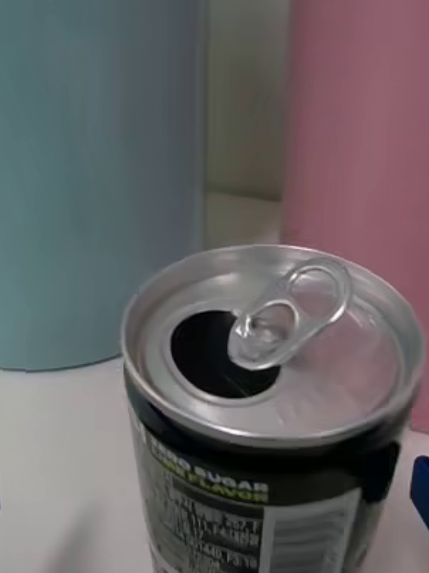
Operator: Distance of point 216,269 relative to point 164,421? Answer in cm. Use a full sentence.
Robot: Measured point to point, point 164,421 and point 216,269 are 3.6 cm apart.
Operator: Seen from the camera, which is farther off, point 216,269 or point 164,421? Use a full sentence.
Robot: Between point 216,269 and point 164,421, the one lying at greater depth is point 216,269.
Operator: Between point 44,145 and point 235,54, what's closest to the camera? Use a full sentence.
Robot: Of point 44,145 and point 235,54, the camera is closer to point 44,145.
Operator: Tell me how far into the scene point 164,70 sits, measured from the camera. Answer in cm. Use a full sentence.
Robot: Point 164,70 is at a depth of 19.7 cm.
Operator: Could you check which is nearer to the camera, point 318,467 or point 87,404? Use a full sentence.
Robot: In the comparison between point 318,467 and point 87,404, the closer to the camera is point 318,467.
